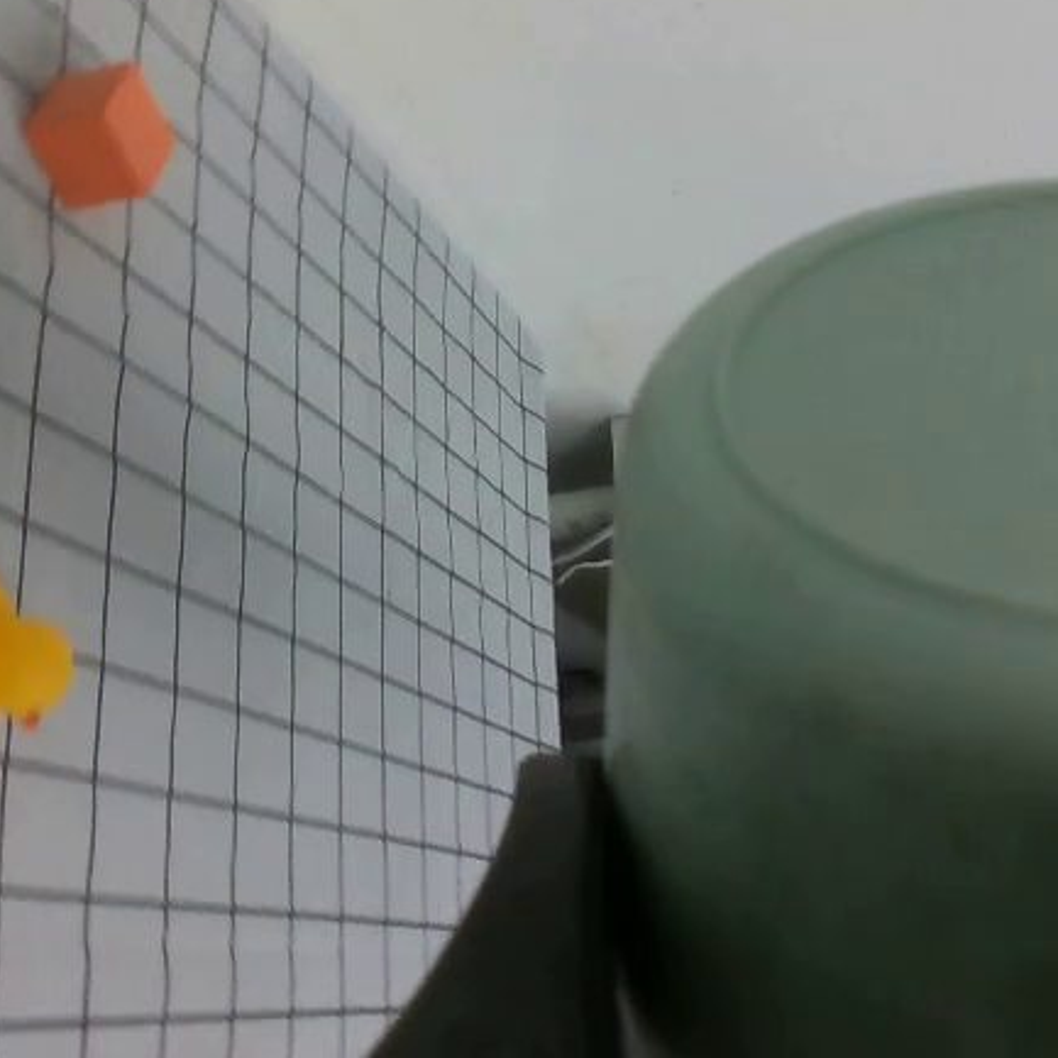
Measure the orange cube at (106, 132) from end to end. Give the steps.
Real size ≈ 4.0 cm
Opposite edges: (43, 166), (157, 106)
Size in pixels = sqrt((157 - 43)^2 + (166 - 106)^2) = 129 px
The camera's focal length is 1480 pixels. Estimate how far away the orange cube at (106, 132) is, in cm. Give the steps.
Distance from the camera = focal length * real size / size in pixels = 1480 * 4.0 / 129 = 45.9 cm
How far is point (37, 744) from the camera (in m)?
0.411
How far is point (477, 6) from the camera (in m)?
0.591
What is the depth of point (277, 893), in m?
0.516
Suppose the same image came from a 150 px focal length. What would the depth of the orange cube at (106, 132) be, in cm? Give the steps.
Distance from the camera = focal length * real size / size in pixels = 150 * 4.0 / 129 = 4.7 cm
